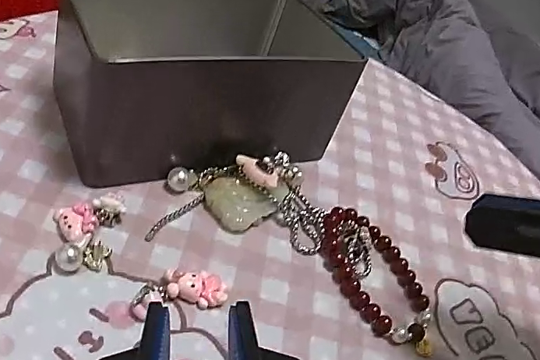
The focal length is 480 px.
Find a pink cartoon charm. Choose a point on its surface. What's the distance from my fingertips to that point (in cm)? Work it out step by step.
Where the fingertips would meet: at (198, 323), depth: about 13.1 cm
Pink cartoon charm: at (193, 287), depth: about 18.8 cm
Ahead = object depth - fingertip depth = 18.8 - 13.1 = 5.7 cm
Right of the fingertips: about -0.2 cm
Down from the fingertips: about 0.1 cm
Total distance = sqrt(ahead^2 + right^2 + down^2) = sqrt(5.7^2 + (-0.2)^2 + 0.1^2) = 5.7 cm
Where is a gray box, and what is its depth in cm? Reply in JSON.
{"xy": [167, 69], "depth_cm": 18.7}
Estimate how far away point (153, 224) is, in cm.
21.4
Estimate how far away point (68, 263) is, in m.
0.185
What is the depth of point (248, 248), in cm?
21.6
